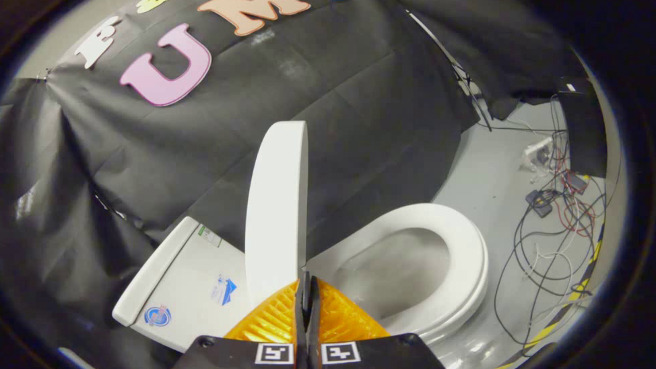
Q1. Not the pixel distance, the real one: how far is the surface at (384,97) from the surface at (335,165)?
A1. About 34.3 cm

Q2. Not the pixel distance, the real one: how far is the surface at (189,329) from the surface at (227,56)?
A2. About 81.3 cm

Q3. Not the pixel distance, the real one: how far is the surface at (168,128) from the surface at (184,225)?
A3. About 38.7 cm

Q4. What depth would a depth sensor at the camera report for the surface at (168,128)?
A4. About 54.3 cm

Q5. What's the distance from my viewpoint to the surface at (384,97)?
A5. About 72.6 cm

Q6. Range to the surface at (189,329)?
A6. About 22.1 cm

Q7. Which is closest to the camera between the surface at (227,56) and the surface at (184,225)?
A7. The surface at (184,225)

Q8. how far away is the surface at (335,165) from the camera in this shot
A8. About 72.7 cm

